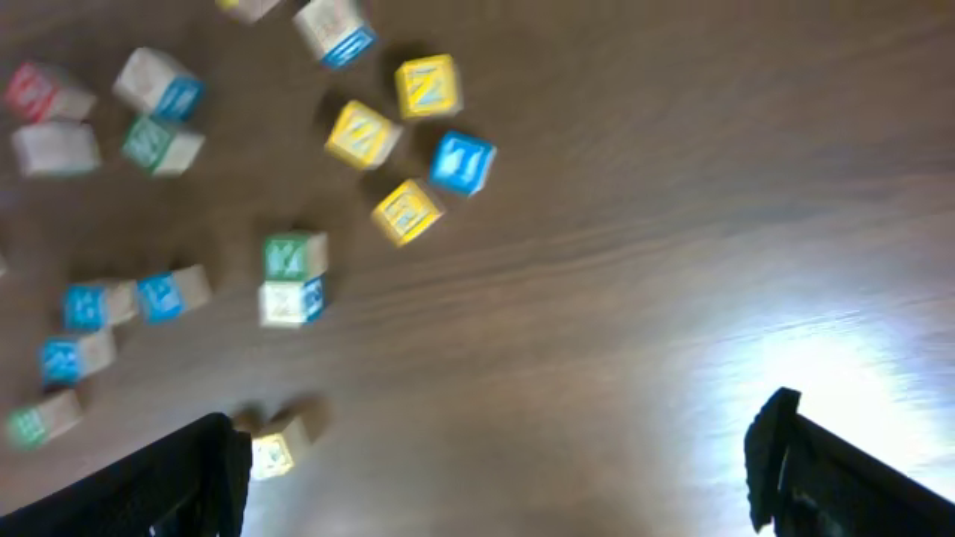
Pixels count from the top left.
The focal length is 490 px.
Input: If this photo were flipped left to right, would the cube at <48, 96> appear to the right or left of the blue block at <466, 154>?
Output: right
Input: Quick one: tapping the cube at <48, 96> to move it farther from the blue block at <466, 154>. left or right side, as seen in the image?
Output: right
